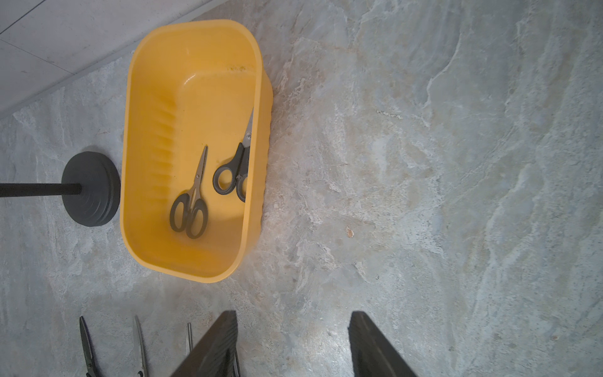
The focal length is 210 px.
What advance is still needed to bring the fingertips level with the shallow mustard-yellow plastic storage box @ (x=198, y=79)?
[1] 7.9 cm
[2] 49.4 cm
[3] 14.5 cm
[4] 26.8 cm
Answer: [4] 26.8 cm
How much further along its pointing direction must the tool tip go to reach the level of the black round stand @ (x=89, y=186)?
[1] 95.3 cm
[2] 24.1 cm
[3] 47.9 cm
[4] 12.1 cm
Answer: [2] 24.1 cm
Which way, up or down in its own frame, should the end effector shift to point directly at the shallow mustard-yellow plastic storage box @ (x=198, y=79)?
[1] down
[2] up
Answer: [2] up
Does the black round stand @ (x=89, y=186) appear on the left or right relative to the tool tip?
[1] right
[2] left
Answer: [2] left
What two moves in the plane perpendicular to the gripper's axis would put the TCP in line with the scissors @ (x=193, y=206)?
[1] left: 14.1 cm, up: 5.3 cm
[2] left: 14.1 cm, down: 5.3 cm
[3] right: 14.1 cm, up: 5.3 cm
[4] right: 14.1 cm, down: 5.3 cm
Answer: [2] left: 14.1 cm, down: 5.3 cm
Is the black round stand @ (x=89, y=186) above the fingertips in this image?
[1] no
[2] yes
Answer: [2] yes
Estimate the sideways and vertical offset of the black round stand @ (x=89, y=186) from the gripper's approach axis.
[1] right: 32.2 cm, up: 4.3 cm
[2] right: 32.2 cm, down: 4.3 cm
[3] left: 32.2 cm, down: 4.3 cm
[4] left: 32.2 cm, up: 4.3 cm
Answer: [3] left: 32.2 cm, down: 4.3 cm
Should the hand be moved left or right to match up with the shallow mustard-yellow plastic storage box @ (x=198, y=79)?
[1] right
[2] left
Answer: [2] left
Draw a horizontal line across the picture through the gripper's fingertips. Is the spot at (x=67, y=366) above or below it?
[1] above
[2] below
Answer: [2] below
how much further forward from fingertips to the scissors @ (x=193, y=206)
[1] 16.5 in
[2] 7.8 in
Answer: [2] 7.8 in
